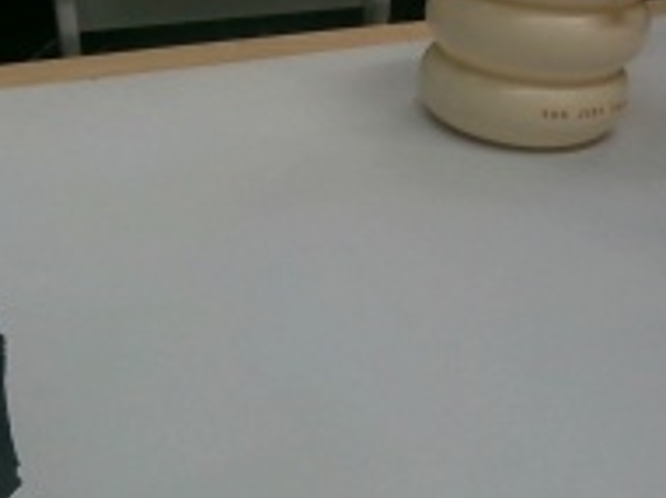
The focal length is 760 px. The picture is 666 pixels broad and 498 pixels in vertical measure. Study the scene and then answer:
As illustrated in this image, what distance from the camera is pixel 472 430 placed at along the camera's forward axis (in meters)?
0.209

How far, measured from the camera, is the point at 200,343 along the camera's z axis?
0.767 feet

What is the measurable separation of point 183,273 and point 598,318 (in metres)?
0.143

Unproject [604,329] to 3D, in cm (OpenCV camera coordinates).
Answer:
(9.0, 2.7, 25.2)

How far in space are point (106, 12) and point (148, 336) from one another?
1.630 meters

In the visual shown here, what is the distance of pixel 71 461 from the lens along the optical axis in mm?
191

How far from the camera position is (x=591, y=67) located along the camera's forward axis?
34.4 centimetres

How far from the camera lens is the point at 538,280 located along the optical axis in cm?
27.5

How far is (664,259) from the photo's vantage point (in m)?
0.292

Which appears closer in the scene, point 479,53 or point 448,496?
point 448,496

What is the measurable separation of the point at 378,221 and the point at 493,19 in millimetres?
107

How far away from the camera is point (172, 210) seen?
0.302 meters

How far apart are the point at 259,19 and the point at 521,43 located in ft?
5.479

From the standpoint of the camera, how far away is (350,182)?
32.9 centimetres

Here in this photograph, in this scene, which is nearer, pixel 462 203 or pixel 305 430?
pixel 305 430

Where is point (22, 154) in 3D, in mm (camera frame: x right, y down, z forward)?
(-138, -41, 336)

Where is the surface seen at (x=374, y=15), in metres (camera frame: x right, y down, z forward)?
(0.102, -0.575, 1.941)

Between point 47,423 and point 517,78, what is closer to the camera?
point 47,423

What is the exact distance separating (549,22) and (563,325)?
14.6 cm

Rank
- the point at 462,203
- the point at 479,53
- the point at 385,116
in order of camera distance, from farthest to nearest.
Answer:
the point at 385,116, the point at 479,53, the point at 462,203

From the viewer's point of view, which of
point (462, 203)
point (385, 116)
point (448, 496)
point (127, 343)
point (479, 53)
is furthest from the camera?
point (385, 116)

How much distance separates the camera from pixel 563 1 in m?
0.328

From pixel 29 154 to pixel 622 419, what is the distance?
0.868 ft
